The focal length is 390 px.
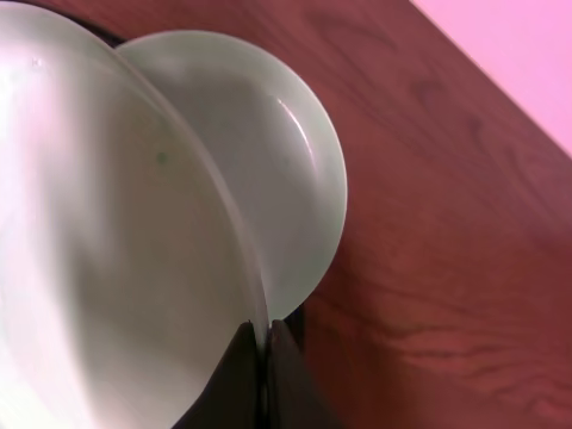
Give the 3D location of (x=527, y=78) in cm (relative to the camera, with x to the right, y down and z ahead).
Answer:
(28.1, -16.0, 47.0)

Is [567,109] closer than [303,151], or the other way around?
[303,151]

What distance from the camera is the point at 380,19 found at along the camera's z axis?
15.45 inches

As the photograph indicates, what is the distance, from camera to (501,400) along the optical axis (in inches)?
16.99

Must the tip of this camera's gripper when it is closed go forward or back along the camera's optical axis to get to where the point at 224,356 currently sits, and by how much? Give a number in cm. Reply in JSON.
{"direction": "back", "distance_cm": 2.1}

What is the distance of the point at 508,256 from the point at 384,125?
23.4 centimetres

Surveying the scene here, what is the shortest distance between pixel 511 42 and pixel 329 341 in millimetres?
374

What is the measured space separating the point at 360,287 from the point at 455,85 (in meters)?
0.272

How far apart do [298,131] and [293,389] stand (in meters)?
0.225

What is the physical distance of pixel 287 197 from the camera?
0.887 ft

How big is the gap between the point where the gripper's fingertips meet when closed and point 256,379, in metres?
0.024

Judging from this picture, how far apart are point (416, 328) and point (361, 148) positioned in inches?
6.92

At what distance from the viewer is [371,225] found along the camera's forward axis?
13.92 inches

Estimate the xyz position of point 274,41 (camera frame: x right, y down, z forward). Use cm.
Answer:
(-1.0, -14.2, 31.6)

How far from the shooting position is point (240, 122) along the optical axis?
261mm

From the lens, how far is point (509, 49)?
0.441 metres

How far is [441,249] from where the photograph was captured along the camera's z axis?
1.329 ft

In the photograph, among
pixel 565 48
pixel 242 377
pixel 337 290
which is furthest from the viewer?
pixel 565 48

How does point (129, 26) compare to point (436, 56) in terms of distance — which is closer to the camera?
point (129, 26)

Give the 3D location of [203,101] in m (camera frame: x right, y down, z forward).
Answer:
(-0.055, -0.074, 0.250)

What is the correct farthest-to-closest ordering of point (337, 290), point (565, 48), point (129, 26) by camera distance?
point (565, 48) > point (337, 290) > point (129, 26)

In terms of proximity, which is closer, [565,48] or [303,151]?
[303,151]

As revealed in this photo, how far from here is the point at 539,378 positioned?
0.479 metres

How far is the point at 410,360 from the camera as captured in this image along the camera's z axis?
0.362 meters

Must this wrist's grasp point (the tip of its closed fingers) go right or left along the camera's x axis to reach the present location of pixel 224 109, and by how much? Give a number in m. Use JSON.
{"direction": "left", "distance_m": 0.034}

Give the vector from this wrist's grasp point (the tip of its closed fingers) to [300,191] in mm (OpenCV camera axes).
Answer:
(17, -51, 177)
